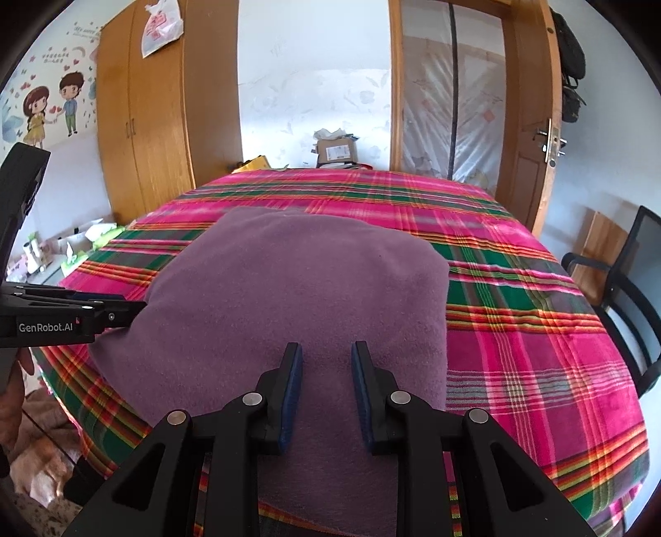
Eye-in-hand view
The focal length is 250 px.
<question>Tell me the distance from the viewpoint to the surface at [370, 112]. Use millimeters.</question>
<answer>1211 millimeters</answer>
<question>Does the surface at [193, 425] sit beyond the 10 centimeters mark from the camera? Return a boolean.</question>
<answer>false</answer>
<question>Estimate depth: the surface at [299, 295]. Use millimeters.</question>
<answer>157 millimeters</answer>
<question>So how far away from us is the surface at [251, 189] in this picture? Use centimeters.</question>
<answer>52.0 centimeters</answer>
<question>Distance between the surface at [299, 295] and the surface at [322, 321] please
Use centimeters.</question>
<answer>2.5 centimeters</answer>
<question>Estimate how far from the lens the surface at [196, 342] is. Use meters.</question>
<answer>0.128 meters</answer>
